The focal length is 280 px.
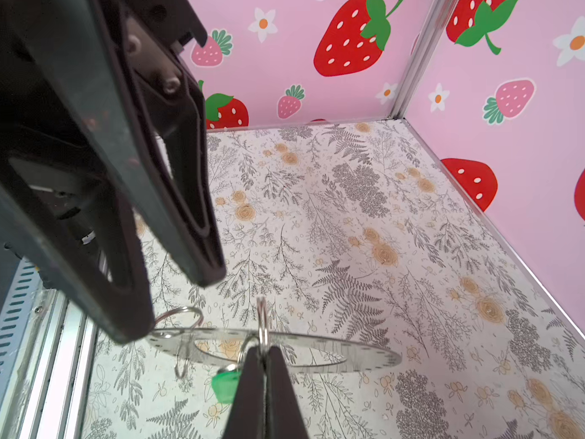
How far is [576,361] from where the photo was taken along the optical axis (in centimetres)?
47.1

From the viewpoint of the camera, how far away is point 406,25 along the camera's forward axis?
676 millimetres

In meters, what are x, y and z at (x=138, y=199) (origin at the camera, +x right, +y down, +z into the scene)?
(-0.040, -0.005, 0.069)

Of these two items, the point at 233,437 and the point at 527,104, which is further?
the point at 527,104

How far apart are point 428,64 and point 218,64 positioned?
523 mm

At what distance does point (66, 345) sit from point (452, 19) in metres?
0.931

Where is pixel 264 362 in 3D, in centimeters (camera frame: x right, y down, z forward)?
(-0.9, 4.0, 8.6)

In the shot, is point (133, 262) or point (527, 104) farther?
point (527, 104)

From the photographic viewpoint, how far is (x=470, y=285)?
522 millimetres

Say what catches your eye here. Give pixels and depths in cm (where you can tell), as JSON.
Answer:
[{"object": "green key", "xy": [225, 387]}, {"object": "keyring", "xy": [355, 357]}, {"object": "bench", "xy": [390, 242], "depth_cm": 55.0}]

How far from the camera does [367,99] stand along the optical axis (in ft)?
2.636

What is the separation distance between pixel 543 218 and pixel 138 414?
2.311 ft

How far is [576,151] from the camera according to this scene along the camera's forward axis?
0.493 metres

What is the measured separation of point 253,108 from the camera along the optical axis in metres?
0.723

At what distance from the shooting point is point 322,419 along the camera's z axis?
371mm

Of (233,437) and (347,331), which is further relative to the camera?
(347,331)

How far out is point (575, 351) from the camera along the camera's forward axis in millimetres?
480

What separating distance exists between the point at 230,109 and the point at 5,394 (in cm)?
63.5
